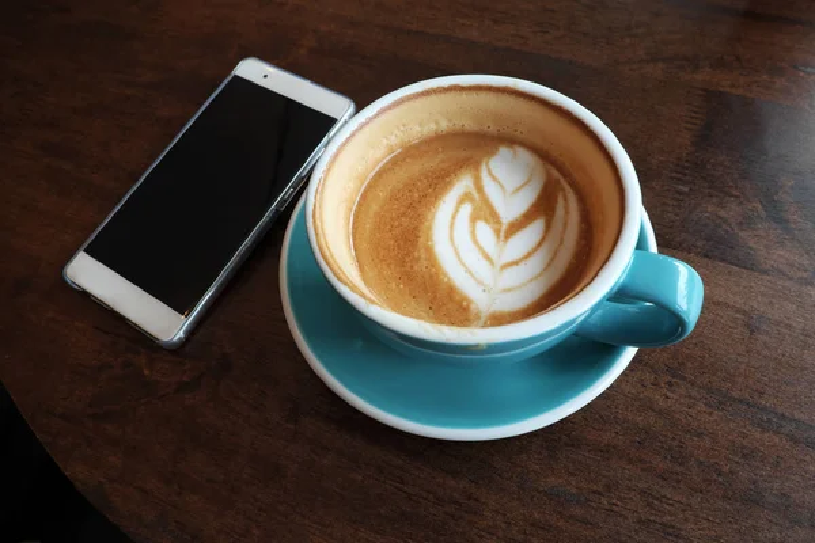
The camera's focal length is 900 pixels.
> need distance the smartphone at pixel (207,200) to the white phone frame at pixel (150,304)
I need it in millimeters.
58
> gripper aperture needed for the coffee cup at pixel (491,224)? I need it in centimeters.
11.7
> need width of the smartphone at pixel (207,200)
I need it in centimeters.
5.9
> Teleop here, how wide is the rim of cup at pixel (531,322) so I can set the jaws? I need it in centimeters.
11.6
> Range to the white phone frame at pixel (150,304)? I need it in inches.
15.4
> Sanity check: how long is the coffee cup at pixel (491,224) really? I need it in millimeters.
165
